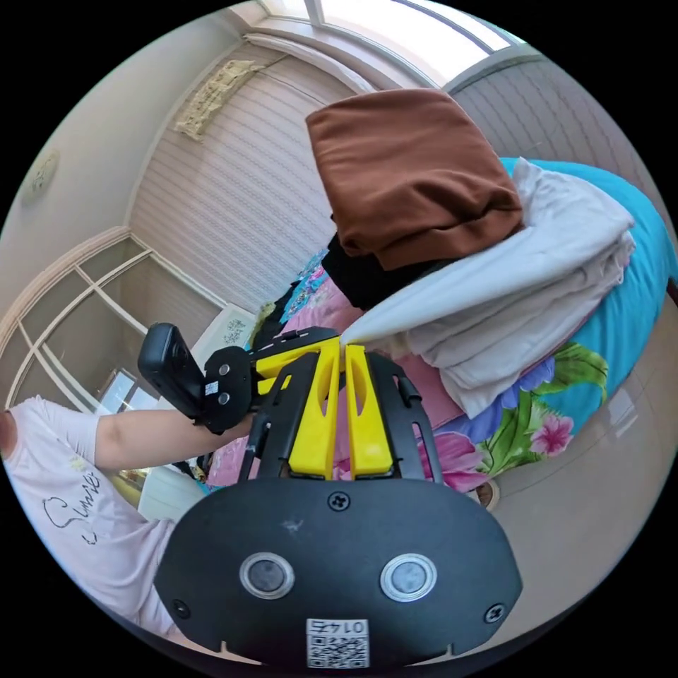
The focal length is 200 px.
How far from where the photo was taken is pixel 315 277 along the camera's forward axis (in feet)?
4.151

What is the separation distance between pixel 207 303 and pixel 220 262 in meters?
0.582

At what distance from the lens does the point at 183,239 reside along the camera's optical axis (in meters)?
1.637

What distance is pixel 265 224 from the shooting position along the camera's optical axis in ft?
5.563

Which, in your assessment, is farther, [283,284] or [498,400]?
[283,284]

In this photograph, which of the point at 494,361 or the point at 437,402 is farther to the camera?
the point at 437,402

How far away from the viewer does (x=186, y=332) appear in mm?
1986

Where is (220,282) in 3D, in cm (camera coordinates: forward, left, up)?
(207.4, 145.8, 77.3)

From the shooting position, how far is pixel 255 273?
2045 millimetres

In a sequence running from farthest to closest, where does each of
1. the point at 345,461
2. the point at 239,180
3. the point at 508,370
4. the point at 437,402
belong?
the point at 239,180 → the point at 345,461 → the point at 437,402 → the point at 508,370

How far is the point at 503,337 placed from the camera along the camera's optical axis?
154 millimetres

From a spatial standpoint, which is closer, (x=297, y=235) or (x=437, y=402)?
(x=437, y=402)

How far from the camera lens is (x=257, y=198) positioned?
1499 mm

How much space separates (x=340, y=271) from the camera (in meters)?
0.384

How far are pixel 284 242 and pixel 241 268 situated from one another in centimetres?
59.9

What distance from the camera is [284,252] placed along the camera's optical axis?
1.911m

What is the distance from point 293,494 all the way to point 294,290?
1690 millimetres

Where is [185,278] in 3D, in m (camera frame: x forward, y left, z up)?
(1.938, 1.940, 0.849)

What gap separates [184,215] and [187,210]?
0.241 ft

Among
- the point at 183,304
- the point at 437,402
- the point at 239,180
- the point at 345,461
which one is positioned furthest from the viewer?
the point at 183,304

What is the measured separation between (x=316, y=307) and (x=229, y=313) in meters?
1.845

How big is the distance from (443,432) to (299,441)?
8.23 inches

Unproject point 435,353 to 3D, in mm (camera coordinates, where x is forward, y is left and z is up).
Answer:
(208, -106, -7)
